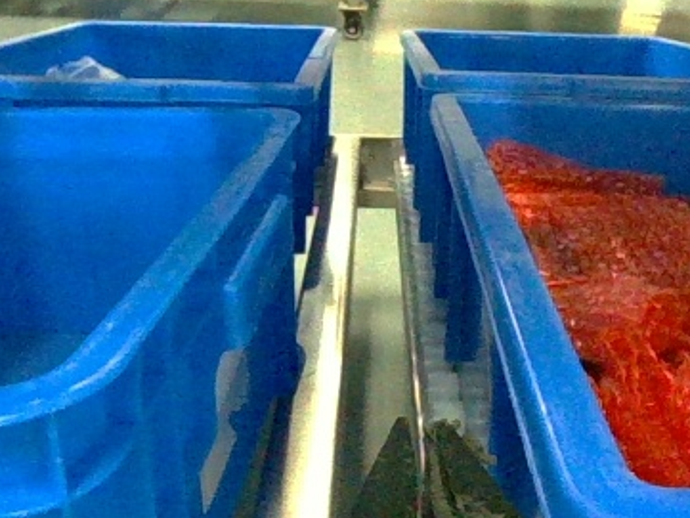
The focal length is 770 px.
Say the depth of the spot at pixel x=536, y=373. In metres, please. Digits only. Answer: 0.213
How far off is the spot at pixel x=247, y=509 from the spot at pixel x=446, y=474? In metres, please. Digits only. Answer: 0.342
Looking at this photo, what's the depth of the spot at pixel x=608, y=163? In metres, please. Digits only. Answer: 0.610
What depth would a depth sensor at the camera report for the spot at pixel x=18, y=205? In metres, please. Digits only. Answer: 0.496
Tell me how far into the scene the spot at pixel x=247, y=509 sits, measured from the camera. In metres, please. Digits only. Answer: 0.403
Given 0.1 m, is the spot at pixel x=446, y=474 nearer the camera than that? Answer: yes
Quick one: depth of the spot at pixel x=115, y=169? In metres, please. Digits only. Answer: 0.478
